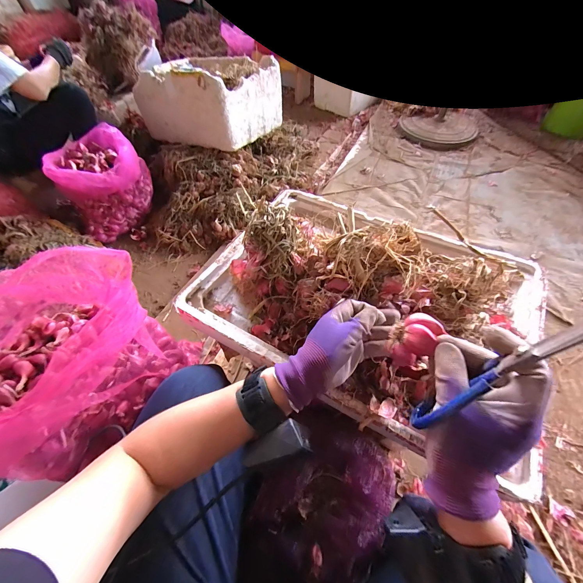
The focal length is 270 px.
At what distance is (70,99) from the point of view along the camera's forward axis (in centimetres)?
102.8

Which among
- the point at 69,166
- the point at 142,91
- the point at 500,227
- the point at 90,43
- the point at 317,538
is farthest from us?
the point at 90,43

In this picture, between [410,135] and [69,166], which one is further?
[410,135]

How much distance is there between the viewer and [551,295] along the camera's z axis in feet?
3.025

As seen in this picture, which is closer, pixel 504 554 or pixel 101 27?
pixel 504 554

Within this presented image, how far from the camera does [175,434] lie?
0.282 m

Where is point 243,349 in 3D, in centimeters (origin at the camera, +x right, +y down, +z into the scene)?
(-7.5, 9.1, 42.3)

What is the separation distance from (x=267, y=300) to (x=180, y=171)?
990 mm

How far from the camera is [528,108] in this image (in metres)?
1.627

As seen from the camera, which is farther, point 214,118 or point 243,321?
point 214,118

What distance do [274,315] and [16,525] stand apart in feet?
1.119

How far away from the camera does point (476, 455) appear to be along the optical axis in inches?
8.18

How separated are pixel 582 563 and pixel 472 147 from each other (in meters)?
1.642

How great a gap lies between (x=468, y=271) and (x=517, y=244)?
0.945 metres

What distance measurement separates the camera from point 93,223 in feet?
3.596

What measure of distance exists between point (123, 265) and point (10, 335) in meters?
0.272

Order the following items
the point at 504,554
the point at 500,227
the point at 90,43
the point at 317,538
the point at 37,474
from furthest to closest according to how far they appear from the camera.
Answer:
the point at 90,43 > the point at 500,227 > the point at 317,538 > the point at 37,474 > the point at 504,554

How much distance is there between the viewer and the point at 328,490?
0.500 m

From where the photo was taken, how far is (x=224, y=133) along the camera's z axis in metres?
1.152

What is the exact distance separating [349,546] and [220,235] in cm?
101.5

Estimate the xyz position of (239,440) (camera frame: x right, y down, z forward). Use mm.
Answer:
(-59, 167, 301)

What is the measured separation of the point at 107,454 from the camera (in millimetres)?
281

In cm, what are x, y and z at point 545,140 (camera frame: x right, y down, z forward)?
(142.5, -84.9, 150.6)
